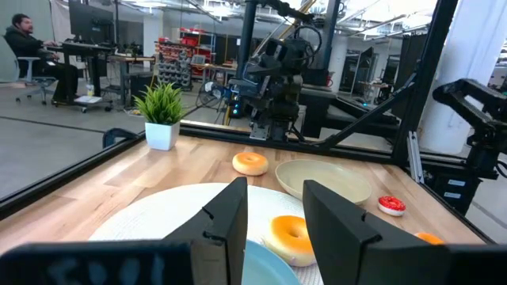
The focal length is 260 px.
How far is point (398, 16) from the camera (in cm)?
339.4
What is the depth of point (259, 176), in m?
0.478
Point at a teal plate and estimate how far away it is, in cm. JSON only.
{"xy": [266, 270], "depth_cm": 27.5}
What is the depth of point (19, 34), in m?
3.152
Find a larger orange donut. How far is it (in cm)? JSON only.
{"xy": [250, 165], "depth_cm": 48.7}
